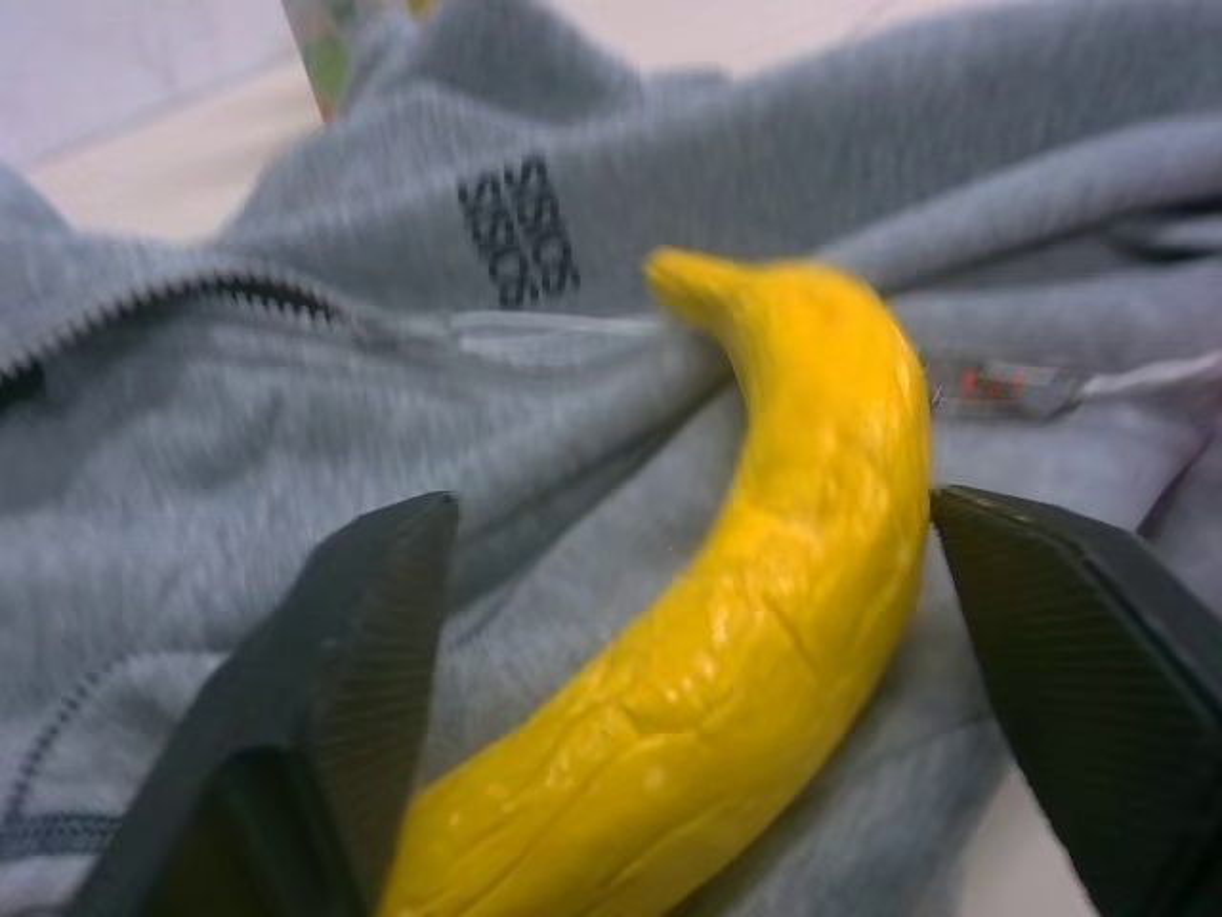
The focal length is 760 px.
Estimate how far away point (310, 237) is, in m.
0.168
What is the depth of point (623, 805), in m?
0.073
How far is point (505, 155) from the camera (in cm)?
16.8
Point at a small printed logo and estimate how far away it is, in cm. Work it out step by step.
Pixel: (510, 230)
Opposite edges: (496, 168), (541, 302)
Size in pixels = √((541 - 496)² + (302 - 168)²) = 141 px
True size ≈ 3.1 cm
Distance from the camera = focal length × true size / size in pixels = 760 × 3.1 / 141 = 16.7 cm
